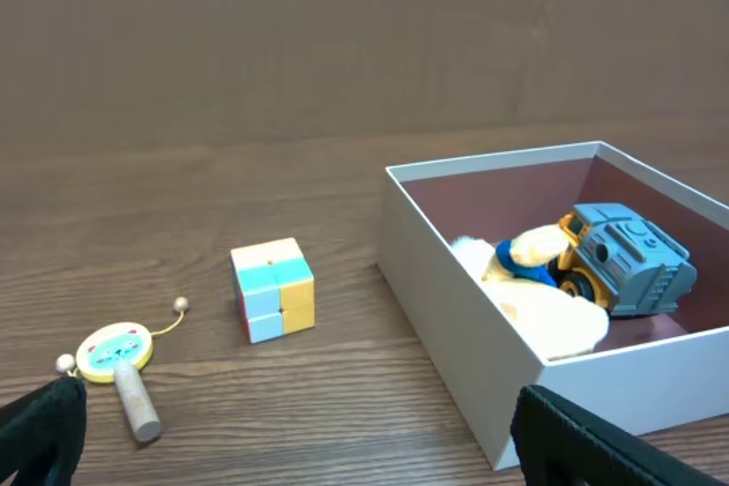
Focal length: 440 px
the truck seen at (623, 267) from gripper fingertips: 11.0 inches
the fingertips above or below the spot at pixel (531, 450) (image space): above
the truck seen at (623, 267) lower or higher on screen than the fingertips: higher
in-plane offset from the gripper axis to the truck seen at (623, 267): right by 8.1 inches; down by 2.6 inches
